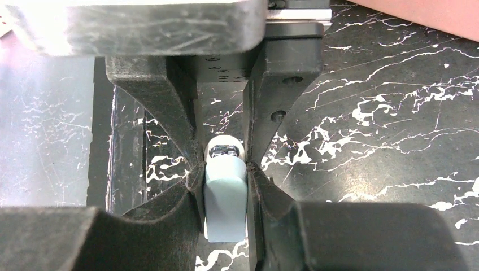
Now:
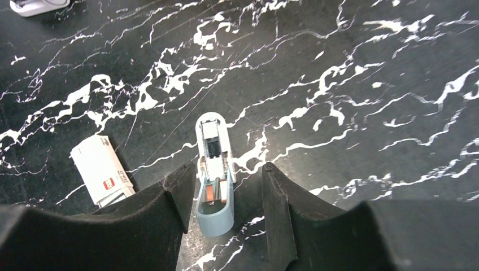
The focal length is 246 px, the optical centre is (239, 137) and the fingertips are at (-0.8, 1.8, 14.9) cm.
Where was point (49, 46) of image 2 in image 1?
[237, 95]
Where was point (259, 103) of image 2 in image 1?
[402, 186]
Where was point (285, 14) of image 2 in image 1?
[450, 108]
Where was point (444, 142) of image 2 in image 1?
out of view
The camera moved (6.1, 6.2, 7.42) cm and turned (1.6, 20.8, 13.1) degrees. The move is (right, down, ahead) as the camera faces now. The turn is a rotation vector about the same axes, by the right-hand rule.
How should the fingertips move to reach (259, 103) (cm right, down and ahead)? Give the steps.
Match in image 1: (402, 186)
Lens distortion: small
Without the rotation = (402, 186) rotated by (-1.6, -20.8, -13.1) degrees = (302, 162)
Shift in y = 162 - 103 = 59 px
Pixels from centre = 162 - 137 = 25 px
Depth = (focal length * move down - pixels from centre * move ahead) / shift = (246 * 6.2 - 25 * 7.42) / 59 = (1525.2 - 185.5) / 59 = 1339.7 / 59 = 22.7 cm
Right of the camera = (x - centre x) * depth / focal length = (259 - 239) * 22.7 / 246 = 1.8 cm
Down from the camera = (y - centre y) * depth / focal length = (103 - 137) * 22.7 / 246 = -3.1 cm
From the fingertips = (right, down, depth) - fingertips = (1.8, -3.1, 22.7) - (-0.8, 1.8, 14.9) = (2.6, -4.9, 7.8) cm
Between the fingers? no
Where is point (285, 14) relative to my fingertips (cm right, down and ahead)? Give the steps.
Match in image 1: (450, 108)
Lens distortion: small
Without the rotation = (450, 108) rotated by (-1.6, -20.8, -13.1) degrees = (319, 91)
Shift in y = 91 - 14 = 77 px
Pixels from centre = 91 - 137 = -46 px
Depth = (focal length * move down - pixels from centre * move ahead) / shift = (246 * 6.2 - (-46) * 7.42) / 77 = (1525.2 - (-341.32)) / 77 = 1866.52 / 77 = 24.2 cm
Right of the camera ≈ 4.5 cm
Down from the camera ≈ -12.2 cm
From the fingertips = (right, down, depth) - fingertips = (4.5, -12.2, 24.2) - (-0.8, 1.8, 14.9) = (5.3, -14.0, 9.3) cm
Between the fingers? no
